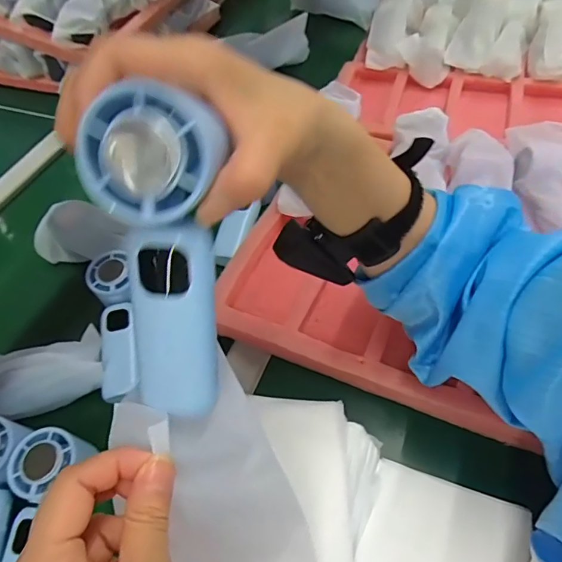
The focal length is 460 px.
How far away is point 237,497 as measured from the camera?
25.9 cm

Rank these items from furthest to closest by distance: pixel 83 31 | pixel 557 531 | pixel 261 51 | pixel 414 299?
pixel 261 51
pixel 83 31
pixel 414 299
pixel 557 531

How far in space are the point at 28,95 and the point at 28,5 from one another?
0.168 metres

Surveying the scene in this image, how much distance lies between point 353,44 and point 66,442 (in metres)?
0.843

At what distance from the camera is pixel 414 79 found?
2.271ft

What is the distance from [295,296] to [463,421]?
0.197 meters

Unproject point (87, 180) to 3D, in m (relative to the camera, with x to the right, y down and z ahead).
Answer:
(-0.078, -0.040, 0.185)

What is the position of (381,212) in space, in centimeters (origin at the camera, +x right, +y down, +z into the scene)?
(6.7, -4.6, 30.7)

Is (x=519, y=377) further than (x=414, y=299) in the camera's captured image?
No

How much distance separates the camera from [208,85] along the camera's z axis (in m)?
0.210

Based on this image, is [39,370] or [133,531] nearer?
[133,531]

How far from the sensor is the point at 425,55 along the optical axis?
666mm

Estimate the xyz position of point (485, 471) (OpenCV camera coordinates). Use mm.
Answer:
(169, 157, 381)

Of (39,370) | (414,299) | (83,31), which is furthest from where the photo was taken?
(83,31)

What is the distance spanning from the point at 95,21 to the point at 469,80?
1.825ft

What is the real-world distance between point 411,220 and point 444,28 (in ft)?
1.734

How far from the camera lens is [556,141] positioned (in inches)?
19.70

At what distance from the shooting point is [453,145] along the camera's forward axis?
1.749ft

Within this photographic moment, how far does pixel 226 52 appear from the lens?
0.708 ft

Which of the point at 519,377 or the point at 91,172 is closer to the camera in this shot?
the point at 91,172

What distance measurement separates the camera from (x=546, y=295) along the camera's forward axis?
278 mm

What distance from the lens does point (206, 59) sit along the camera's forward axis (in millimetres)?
210

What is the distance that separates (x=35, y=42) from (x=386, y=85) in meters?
0.538
